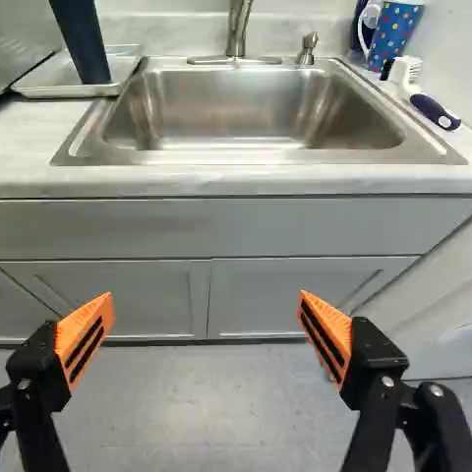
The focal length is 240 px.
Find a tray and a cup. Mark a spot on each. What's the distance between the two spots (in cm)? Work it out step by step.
Tray: at (53, 79), depth ≈ 54.7 cm
Cup: at (398, 20), depth ≈ 50.3 cm
Difference across the image ≈ 79.6 cm
Depth difference = 54.7 − 50.3 = 4.4 cm
Total distance = √(difference across the image² + depth difference²) = √(79.6² + 4.4²) = 79.7 cm
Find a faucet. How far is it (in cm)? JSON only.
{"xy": [237, 38], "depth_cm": 60.4}
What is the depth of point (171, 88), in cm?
63.4
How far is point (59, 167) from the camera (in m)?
0.341
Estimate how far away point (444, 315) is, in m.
0.471
